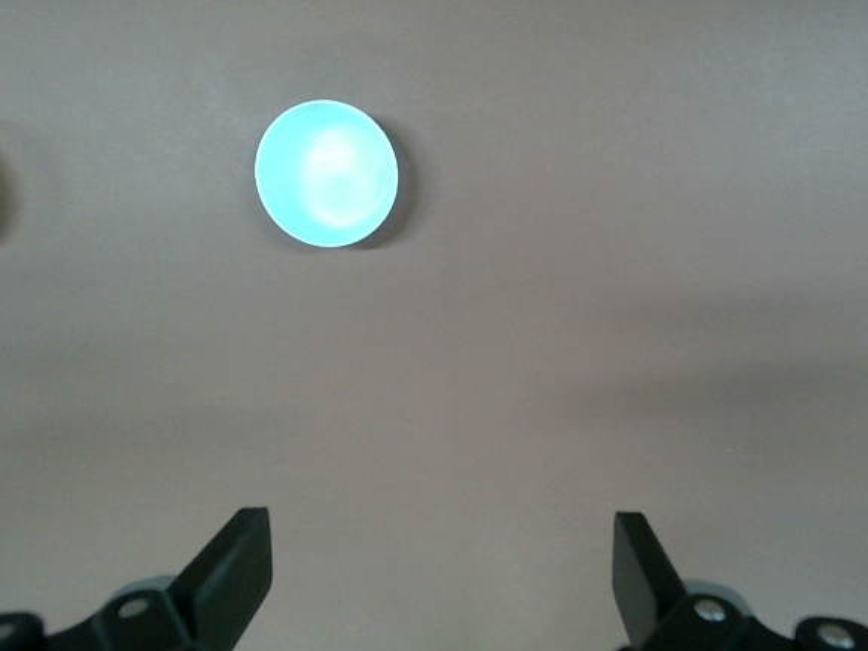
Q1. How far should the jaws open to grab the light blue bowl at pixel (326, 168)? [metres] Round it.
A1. 0.12

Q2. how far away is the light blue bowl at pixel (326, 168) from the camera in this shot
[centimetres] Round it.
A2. 52

